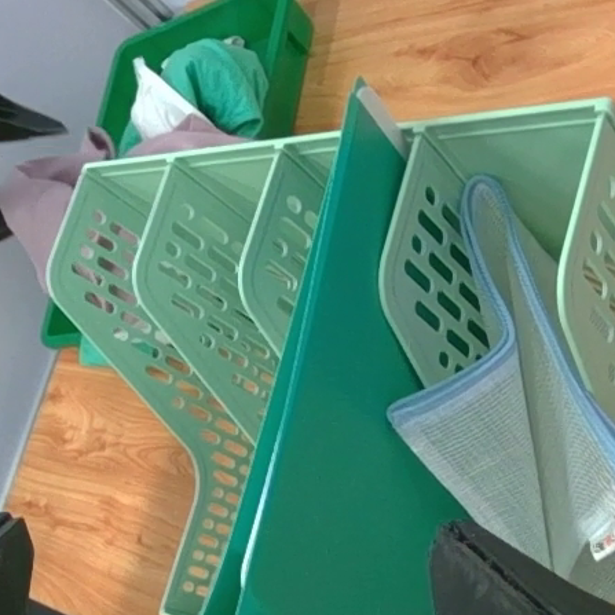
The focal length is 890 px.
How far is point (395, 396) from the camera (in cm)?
39.5
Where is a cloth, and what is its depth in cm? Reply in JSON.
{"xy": [211, 70], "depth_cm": 76.2}
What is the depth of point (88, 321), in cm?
56.7
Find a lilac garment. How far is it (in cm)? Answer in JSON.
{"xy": [33, 194], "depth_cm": 71.2}
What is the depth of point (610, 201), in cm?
34.5
